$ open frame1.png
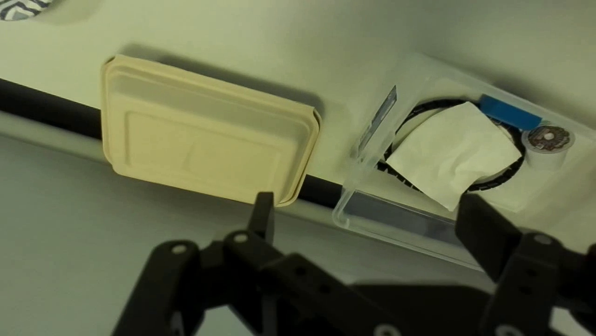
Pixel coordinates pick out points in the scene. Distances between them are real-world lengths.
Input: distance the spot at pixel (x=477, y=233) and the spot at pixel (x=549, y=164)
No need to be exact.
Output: ~37cm.
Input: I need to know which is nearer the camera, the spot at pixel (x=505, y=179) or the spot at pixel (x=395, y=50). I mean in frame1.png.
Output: The spot at pixel (x=395, y=50).
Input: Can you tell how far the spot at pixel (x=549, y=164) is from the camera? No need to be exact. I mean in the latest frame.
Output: ~42cm.
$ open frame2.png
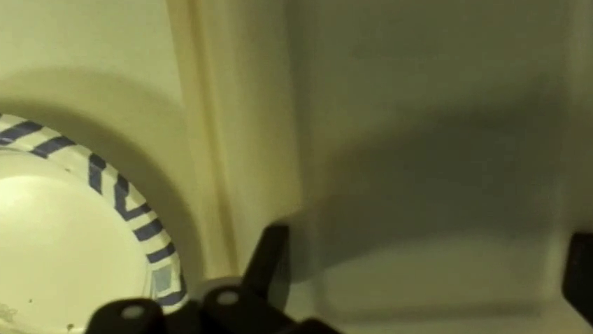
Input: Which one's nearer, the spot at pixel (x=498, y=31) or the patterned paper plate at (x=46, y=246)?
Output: The spot at pixel (x=498, y=31).
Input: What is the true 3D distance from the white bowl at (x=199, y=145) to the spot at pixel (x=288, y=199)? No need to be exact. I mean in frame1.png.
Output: ~13cm.
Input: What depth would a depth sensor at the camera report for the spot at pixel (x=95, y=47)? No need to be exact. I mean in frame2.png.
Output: ~21cm.
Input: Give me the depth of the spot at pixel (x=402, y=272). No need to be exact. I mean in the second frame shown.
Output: ~17cm.
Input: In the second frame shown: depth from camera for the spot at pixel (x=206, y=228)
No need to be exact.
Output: ~24cm.
